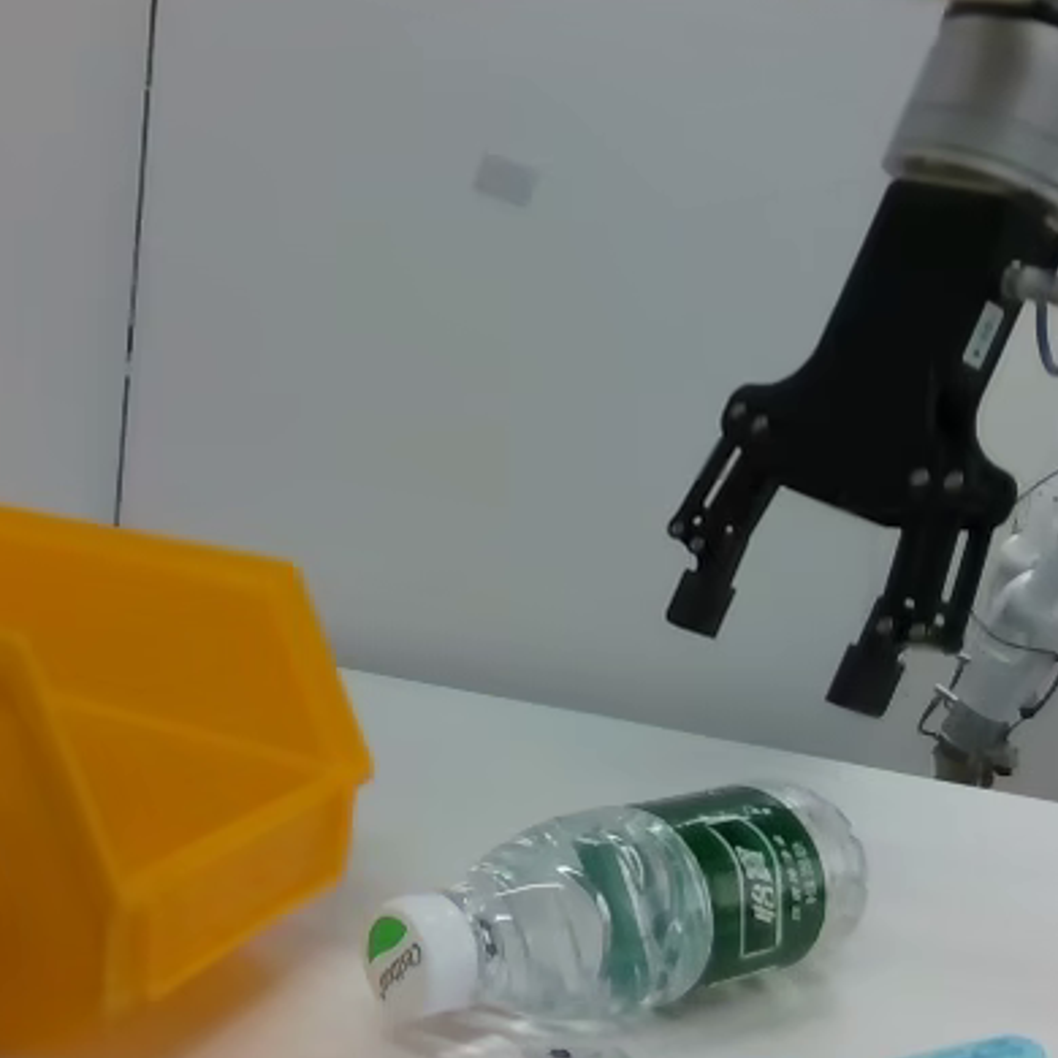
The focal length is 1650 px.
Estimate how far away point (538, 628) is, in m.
0.866
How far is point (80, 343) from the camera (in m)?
0.851
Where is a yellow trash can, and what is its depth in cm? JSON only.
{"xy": [134, 687], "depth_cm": 54.6}
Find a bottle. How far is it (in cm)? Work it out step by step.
Location: (603, 915)
Opposite edges: (591, 813), (640, 1011)
Size in the image = sqrt((640 - 591)^2 + (1011 - 813)^2) = 204 px
True size: about 5.6 cm
Distance = focal length * true size / size in the image = 1650 * 5.6 / 204 = 45.3 cm
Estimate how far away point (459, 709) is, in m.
0.811
